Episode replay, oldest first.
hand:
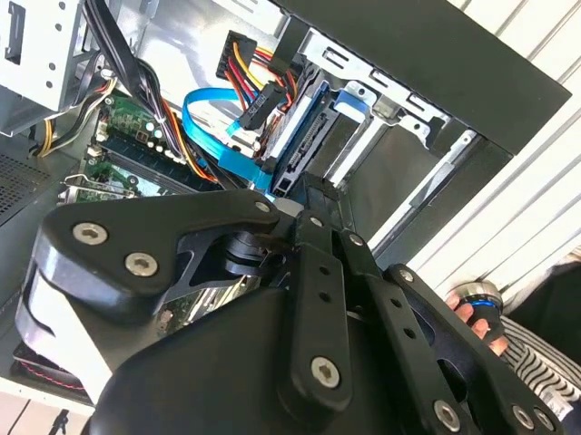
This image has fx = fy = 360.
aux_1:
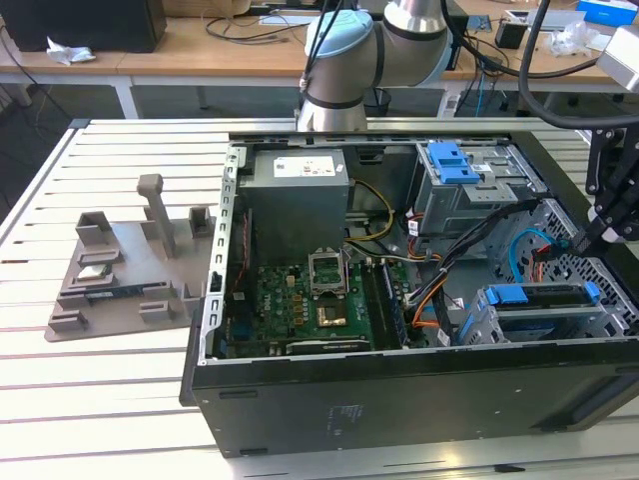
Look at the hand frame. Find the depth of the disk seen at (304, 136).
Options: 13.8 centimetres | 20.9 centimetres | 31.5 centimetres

20.9 centimetres

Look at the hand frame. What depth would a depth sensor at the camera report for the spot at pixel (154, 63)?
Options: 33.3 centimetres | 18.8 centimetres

33.3 centimetres

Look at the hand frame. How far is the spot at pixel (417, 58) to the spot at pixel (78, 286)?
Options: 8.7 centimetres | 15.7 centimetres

15.7 centimetres

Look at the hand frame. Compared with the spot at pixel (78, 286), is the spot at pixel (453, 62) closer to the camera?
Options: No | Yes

No

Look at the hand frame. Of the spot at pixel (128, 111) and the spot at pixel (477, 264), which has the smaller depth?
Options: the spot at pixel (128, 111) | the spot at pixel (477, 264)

the spot at pixel (128, 111)

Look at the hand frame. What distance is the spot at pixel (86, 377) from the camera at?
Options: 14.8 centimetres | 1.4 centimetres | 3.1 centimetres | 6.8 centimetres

6.8 centimetres

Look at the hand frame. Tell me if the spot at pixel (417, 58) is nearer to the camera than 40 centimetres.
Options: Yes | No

Yes

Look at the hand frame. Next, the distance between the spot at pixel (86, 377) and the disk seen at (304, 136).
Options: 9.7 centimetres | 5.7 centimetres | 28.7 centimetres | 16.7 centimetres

16.7 centimetres

